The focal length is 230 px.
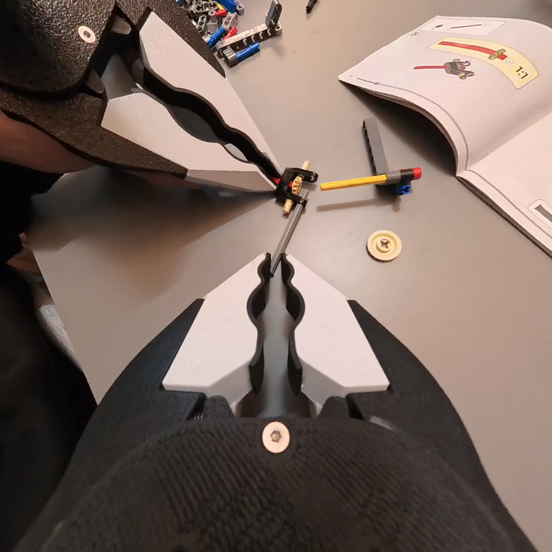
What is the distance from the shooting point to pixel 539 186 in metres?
0.146

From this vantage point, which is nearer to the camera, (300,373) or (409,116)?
(300,373)

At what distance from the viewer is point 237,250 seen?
0.163 metres

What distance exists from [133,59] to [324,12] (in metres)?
0.204

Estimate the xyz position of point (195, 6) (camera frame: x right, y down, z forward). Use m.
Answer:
(-0.079, -0.267, 0.229)

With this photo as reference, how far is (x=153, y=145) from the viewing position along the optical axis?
11.9 centimetres

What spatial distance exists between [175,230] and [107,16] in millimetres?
107

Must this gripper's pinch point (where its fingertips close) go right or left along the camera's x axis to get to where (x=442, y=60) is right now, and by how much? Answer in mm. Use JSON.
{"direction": "right", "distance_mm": 117}

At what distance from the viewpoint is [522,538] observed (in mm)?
41

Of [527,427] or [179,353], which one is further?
[527,427]

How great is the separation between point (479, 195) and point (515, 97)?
0.216 feet

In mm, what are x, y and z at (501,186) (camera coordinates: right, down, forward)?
(143, -57, 147)

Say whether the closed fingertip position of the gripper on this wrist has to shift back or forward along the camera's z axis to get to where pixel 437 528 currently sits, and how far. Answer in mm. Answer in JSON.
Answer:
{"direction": "back", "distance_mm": 114}

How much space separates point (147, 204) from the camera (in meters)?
0.183

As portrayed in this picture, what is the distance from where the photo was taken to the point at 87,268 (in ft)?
0.570

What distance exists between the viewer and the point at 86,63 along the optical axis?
10.0 cm

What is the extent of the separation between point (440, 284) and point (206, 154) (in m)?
0.157

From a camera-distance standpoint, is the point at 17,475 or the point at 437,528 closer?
the point at 437,528

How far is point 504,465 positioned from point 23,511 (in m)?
0.244

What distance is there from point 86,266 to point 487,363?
26.7cm

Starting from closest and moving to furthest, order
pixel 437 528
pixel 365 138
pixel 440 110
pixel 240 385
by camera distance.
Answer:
pixel 437 528 → pixel 240 385 → pixel 440 110 → pixel 365 138

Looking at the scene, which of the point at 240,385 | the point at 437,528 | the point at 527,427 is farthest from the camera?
the point at 527,427

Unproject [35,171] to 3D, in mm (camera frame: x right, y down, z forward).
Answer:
(-167, -73, 161)

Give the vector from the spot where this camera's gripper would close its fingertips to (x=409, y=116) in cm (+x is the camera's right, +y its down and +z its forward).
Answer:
(10.1, -10.6, 2.3)

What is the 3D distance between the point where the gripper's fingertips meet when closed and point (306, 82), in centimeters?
15.9

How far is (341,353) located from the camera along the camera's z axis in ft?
0.238

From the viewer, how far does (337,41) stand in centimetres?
20.6
